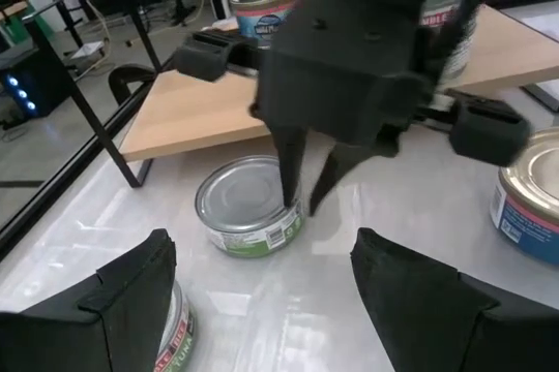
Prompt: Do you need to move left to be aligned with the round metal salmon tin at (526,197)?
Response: No.

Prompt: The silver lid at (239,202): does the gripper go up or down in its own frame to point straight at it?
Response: Move down.

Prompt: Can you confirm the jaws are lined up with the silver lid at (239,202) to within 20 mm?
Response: No.

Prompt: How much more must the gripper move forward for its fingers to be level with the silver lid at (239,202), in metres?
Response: Looks like 0.143 m.

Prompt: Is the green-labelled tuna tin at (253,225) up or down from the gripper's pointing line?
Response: Move the gripper down.

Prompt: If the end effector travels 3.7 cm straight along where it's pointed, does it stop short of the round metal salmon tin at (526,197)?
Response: Yes.

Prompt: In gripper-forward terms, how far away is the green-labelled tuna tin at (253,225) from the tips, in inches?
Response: 4.6 in along the approach axis.

